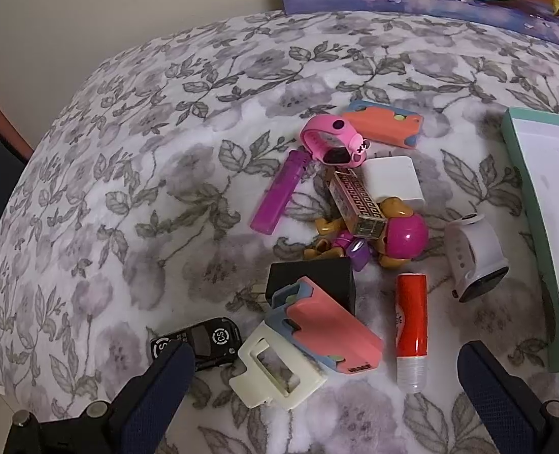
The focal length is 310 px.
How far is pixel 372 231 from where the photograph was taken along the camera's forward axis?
0.187 m

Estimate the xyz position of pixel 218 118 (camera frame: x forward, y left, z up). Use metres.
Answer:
(0.316, 0.068, 0.115)

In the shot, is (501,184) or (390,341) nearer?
(390,341)

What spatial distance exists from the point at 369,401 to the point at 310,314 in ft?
0.264

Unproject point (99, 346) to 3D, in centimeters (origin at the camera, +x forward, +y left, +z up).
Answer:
(24.2, 17.3, -10.5)

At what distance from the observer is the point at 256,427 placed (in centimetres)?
17.9

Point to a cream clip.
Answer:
(275, 371)

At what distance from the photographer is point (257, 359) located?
0.609 ft

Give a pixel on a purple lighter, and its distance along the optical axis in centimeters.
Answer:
[277, 193], 25.3 centimeters

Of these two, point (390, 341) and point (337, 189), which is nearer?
point (390, 341)

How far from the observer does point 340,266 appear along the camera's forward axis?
177 millimetres

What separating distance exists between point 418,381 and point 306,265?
0.327ft

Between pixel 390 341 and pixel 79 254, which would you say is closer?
pixel 390 341

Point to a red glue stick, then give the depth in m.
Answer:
[411,328], 0.165 m

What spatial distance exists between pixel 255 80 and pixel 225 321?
289 millimetres

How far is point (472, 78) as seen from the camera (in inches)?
10.92

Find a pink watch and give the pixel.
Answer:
(329, 143)

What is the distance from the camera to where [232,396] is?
19.4 centimetres

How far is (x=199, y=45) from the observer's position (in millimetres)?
466

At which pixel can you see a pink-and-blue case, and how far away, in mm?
(325, 324), 153 mm

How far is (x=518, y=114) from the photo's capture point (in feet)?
0.696

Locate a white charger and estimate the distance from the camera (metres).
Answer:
[392, 177], 0.213 metres

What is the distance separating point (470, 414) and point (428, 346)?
0.187ft
